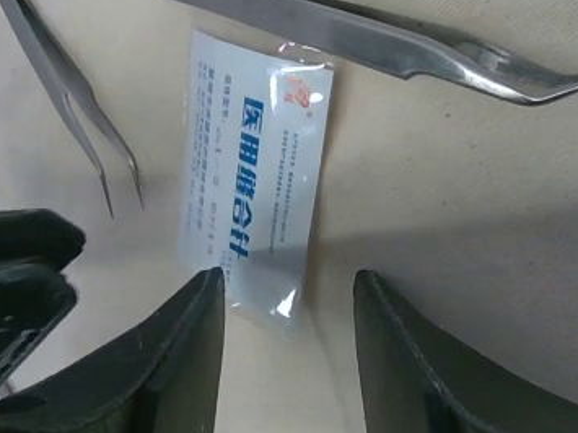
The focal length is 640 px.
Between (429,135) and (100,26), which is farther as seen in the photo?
(100,26)

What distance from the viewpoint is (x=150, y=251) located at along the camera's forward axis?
0.201 metres

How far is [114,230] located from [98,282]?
0.089ft

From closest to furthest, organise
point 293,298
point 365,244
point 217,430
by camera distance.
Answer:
point 365,244 → point 293,298 → point 217,430

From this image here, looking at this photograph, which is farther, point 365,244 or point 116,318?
point 116,318

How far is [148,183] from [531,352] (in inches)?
4.61

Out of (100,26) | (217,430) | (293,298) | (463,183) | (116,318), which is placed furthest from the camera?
(116,318)

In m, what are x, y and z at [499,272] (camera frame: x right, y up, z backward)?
(0.041, -0.011, -0.125)

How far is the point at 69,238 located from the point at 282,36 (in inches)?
2.53

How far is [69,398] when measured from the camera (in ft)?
0.249

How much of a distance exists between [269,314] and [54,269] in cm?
6.1

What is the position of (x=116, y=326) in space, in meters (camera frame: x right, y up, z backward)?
(-0.062, -0.039, -0.229)

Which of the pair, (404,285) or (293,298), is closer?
(404,285)

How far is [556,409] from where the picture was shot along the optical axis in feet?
0.240

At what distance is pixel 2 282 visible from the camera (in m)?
0.126

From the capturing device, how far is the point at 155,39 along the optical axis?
0.171 m

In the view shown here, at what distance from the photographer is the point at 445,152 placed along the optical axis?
0.125m

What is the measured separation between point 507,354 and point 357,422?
0.163ft

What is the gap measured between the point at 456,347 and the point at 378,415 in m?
0.023

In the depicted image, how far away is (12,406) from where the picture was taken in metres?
0.073

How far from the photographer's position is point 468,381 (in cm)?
8.3

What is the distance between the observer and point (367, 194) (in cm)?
14.0

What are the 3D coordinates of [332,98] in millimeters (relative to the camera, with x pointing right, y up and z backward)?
(9, 25, -138)
